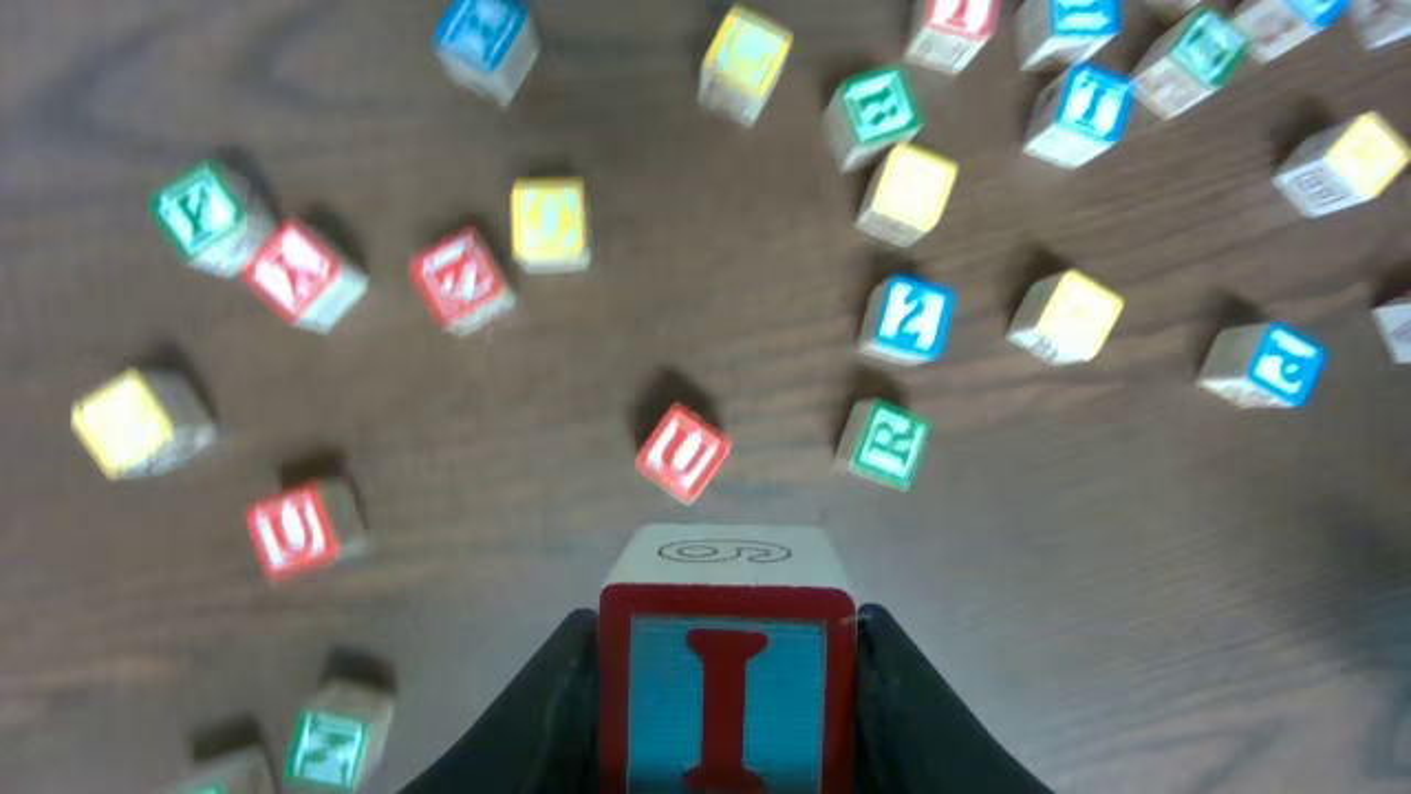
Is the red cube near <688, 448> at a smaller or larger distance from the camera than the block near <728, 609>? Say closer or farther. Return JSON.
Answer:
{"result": "farther"}
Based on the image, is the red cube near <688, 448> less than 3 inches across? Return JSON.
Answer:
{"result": true}
